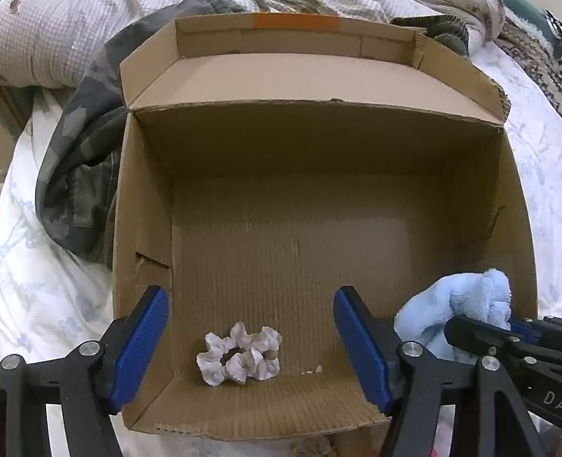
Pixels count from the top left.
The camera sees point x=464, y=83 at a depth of 222 mm.
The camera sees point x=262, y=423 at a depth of 136 mm.
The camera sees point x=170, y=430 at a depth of 117 mm.
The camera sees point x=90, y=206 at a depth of 212 mm.
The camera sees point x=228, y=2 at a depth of 295 mm.
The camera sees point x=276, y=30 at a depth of 271 mm.
